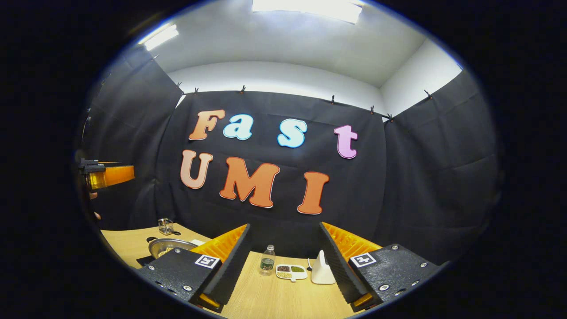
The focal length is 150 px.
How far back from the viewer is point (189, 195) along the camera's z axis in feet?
2.754

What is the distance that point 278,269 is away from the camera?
0.560m

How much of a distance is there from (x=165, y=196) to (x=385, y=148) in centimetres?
182.1

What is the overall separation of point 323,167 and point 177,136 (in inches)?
46.71

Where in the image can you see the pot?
[170, 244]

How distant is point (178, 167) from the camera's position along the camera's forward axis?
0.881 meters

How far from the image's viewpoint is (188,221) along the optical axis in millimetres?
795

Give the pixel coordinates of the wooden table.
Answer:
(266, 297)

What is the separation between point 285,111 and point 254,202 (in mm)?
755

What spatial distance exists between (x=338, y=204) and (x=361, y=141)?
1.776ft

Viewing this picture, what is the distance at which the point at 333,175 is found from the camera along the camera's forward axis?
34.23 inches

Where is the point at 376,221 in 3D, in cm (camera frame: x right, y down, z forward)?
(65.6, 47.3, 76.5)

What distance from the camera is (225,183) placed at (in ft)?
2.814

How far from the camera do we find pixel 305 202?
2.727 feet

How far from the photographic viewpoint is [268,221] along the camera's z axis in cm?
80.5

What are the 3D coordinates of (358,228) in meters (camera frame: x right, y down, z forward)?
(0.502, 0.506, 0.765)
